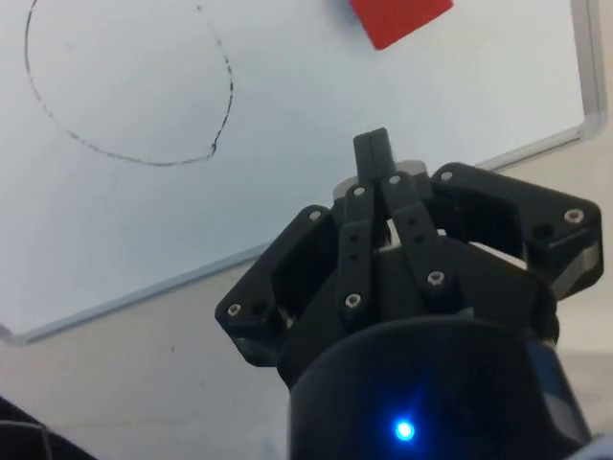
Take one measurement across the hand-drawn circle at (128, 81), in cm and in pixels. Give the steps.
True size ~ 13.2 cm
Edge pixels: (34, 81), (229, 81)
Size in pixels = 229 - 34 = 195 px
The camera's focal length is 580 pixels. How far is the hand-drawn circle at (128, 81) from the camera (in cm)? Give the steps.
Distance = focal length * true size / size in pixels = 580 * 13.2 / 195 = 39.3 cm
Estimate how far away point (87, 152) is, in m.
0.444
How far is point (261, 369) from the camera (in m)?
0.677
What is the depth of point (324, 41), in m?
0.393
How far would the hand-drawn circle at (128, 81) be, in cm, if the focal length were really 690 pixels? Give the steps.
Distance = focal length * true size / size in pixels = 690 * 13.2 / 195 = 46.7 cm
